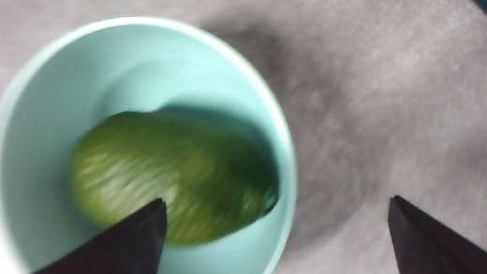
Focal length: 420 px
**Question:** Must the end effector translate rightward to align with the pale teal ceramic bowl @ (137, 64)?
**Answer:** no

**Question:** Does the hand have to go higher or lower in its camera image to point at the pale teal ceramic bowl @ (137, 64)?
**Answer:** up

